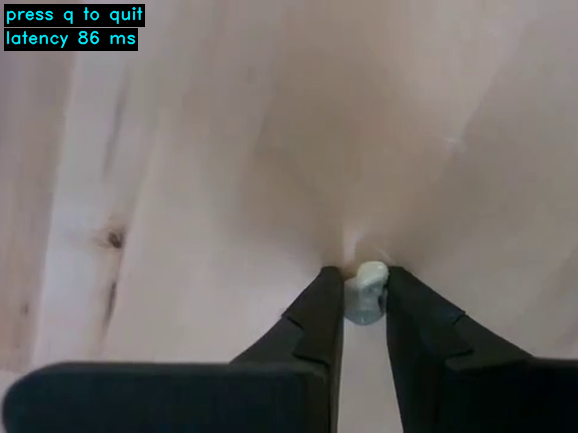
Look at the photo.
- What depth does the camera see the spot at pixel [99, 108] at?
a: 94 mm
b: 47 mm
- a
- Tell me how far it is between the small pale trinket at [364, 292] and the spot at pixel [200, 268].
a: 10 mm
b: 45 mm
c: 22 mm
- b
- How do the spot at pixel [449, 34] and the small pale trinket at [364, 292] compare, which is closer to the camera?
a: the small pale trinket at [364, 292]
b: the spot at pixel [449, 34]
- b
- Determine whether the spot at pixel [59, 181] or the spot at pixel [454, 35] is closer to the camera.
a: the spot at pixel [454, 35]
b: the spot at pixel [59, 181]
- a
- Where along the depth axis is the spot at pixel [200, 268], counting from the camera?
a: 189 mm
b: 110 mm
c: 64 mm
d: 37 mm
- b
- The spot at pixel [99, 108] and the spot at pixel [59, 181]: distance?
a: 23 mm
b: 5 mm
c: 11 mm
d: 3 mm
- a
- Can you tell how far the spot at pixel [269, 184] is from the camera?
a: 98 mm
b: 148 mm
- a
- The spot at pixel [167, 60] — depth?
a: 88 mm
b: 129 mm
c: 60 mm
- a
